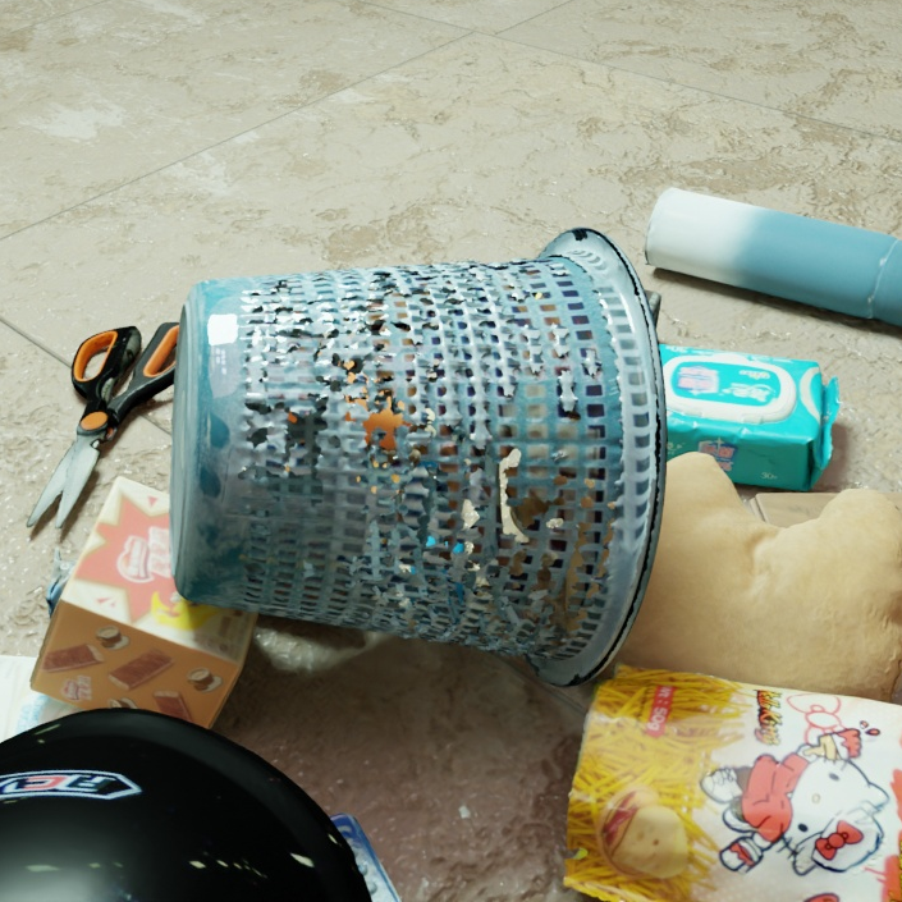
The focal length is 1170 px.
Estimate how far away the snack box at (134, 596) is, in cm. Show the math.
Endpoints: (165, 493), (77, 708)
True span ~ 12.1 cm
Span in pixels = sqrt((165 - 77)**2 + (708 - 493)**2) = 232 px
Distance from the camera = focal length * true span / span in pixels = 1170 * 12.1 / 232 = 61.0 cm
